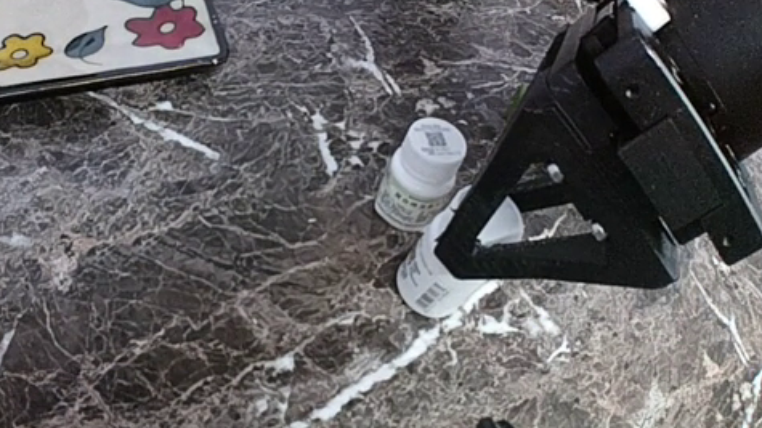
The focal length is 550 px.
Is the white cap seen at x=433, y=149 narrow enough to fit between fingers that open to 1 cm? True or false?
False.
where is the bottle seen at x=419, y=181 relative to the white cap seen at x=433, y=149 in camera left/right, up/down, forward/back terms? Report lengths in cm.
0.5 left, 1.3 down, 0.6 forward
